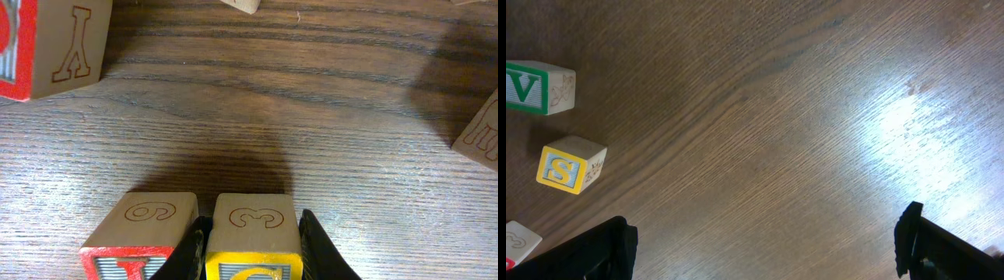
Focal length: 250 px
camera range to the yellow block at (x=253, y=233) - 3 inches
spatial distance the spot at pixel (x=404, y=244) to the red block at (x=148, y=229) - 4 inches
the red block at (x=148, y=229) z distance from camera - 3 inches
estimated depth of the spot at pixel (x=61, y=240) - 4 inches
camera-to-spot at pixel (x=246, y=240) distance - 3 inches
estimated depth of the spot at pixel (x=281, y=181) - 4 inches
depth reading for the spot at pixel (x=248, y=62) - 3 inches
the spot at pixel (x=404, y=244) depth (from camera) - 4 inches
